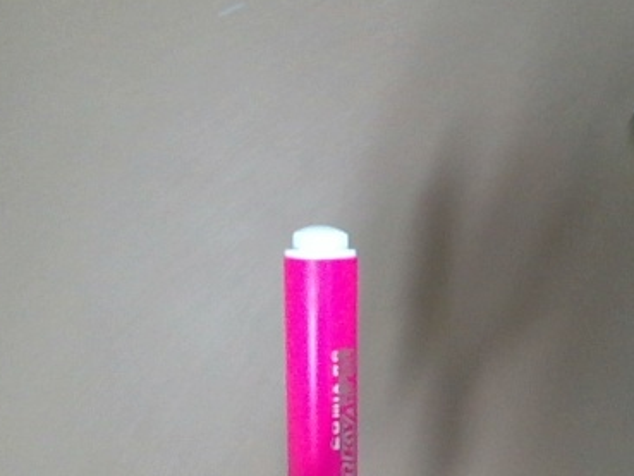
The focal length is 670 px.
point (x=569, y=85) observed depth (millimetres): 241
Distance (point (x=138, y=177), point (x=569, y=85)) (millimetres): 164
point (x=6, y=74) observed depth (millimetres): 262
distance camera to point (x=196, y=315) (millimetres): 261
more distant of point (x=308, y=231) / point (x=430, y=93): point (x=430, y=93)
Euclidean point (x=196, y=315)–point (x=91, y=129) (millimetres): 80
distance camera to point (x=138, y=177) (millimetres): 259
